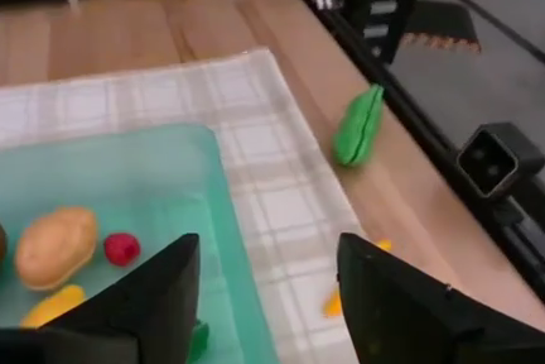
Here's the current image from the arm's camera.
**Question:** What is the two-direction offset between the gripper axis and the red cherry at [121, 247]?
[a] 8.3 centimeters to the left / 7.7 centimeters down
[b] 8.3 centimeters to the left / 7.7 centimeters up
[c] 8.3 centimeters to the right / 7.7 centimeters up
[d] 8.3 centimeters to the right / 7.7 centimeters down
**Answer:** [a]

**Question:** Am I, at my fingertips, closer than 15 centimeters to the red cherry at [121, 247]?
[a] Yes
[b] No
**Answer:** [b]

